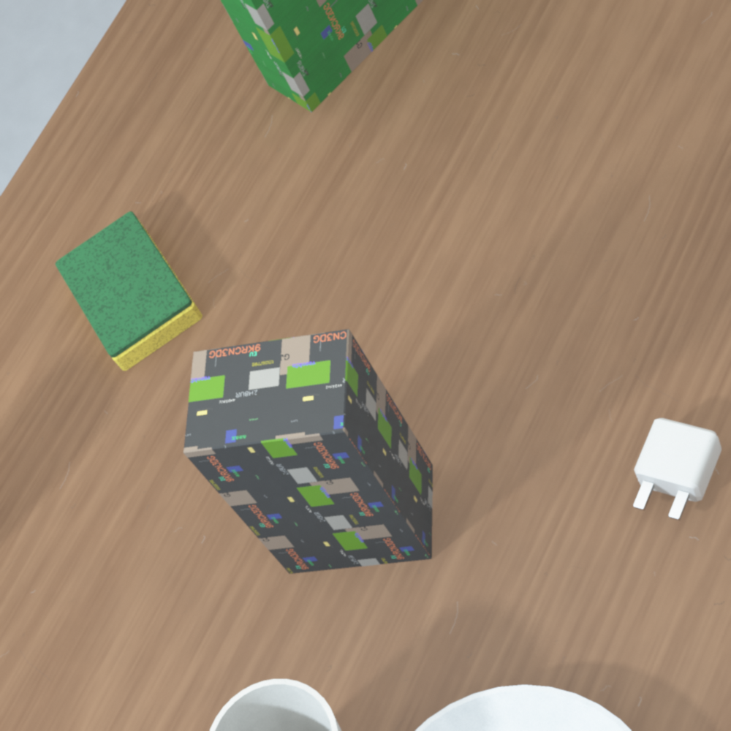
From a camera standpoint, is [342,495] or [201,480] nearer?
[342,495]

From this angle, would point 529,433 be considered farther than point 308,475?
Yes

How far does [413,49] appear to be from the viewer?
122.9cm

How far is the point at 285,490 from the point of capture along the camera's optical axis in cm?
93.5

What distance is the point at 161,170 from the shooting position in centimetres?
124.7

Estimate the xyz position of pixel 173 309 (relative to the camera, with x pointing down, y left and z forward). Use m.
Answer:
(-0.039, 0.133, 1.142)

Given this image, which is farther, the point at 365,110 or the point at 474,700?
the point at 365,110

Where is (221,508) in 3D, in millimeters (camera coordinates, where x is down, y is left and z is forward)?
(93, 94, 1077)

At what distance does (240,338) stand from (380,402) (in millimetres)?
221

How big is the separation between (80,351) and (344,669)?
33.2 cm

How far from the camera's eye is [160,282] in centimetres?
115.8

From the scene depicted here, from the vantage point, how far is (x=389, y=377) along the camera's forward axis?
1.087 metres

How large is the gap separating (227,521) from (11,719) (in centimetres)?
18.5

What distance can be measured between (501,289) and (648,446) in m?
0.172

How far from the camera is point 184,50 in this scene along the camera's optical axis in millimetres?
1306

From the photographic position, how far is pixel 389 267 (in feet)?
3.719

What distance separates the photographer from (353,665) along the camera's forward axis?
99.0cm
